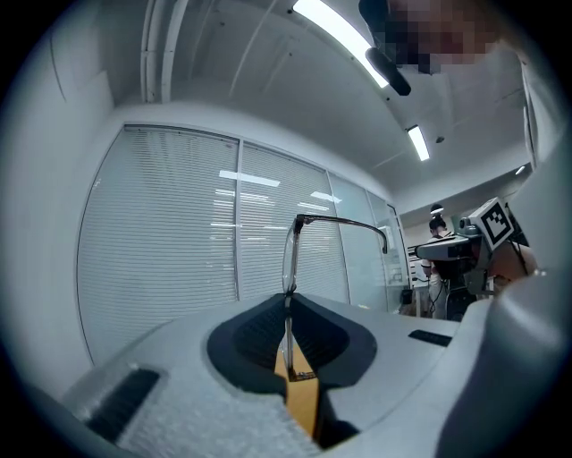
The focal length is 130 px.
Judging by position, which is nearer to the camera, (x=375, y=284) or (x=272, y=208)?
(x=272, y=208)

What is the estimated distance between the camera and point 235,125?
106.3cm

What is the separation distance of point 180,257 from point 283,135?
60.73 inches

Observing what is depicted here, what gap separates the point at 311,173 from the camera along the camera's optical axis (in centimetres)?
144.8

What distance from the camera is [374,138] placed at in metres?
2.104

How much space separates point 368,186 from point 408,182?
1.887m

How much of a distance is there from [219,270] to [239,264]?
132mm

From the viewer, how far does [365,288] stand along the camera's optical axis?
142.9 cm

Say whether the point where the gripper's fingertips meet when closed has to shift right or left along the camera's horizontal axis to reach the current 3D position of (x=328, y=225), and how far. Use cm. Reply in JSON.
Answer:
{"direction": "right", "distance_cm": 42.3}

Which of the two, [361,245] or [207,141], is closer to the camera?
[207,141]

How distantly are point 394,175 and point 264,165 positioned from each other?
3805 mm

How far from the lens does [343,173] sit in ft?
6.053

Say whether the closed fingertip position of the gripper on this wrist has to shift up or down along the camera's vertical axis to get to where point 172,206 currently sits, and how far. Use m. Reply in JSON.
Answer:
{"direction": "up", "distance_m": 0.185}

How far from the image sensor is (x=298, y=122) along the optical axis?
1633 millimetres

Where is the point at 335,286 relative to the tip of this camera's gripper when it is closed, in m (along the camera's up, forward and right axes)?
(-0.510, 1.076, 0.462)

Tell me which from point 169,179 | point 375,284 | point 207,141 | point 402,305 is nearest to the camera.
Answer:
point 169,179

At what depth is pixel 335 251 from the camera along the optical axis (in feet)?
4.271

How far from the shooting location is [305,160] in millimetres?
1405

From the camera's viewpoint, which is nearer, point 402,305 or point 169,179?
point 169,179

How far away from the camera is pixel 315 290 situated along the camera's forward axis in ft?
3.481

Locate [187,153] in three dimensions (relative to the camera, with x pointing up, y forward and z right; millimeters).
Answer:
(545, 782, -725)

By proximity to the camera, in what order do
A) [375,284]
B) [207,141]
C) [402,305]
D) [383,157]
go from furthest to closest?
[383,157] > [402,305] > [375,284] > [207,141]

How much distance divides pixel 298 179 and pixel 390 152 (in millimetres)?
2743

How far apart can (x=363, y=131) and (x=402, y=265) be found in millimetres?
2974

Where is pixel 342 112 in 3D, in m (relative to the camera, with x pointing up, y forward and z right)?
(1.889, 1.705, 0.920)

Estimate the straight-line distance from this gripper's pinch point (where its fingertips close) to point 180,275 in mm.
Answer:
806

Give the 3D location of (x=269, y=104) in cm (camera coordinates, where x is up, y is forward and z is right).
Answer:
(163.6, 140.5, -22.3)
